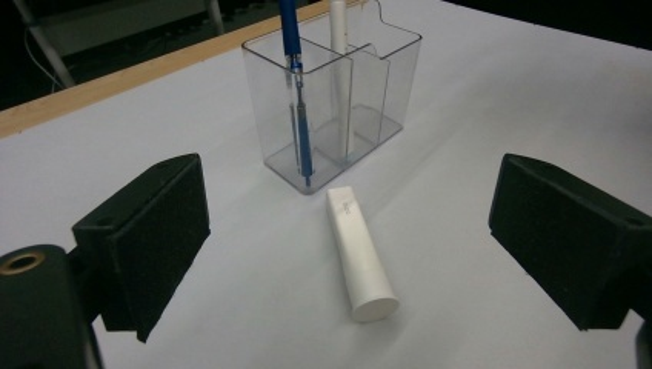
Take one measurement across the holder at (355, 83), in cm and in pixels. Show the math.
Real span ≈ 13.1 cm
Edges: (256, 124), (413, 72)
Span in pixels = √((413 - 256)² + (124 - 72)²) = 165 px
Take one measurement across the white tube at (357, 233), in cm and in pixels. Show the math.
Real span ≈ 8.9 cm
Edges: (347, 187), (377, 319)
Span in pixels = √((377 - 347)² + (319 - 187)²) = 135 px
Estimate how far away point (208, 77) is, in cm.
39.1
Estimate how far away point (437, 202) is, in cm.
25.4
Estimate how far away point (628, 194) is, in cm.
25.5
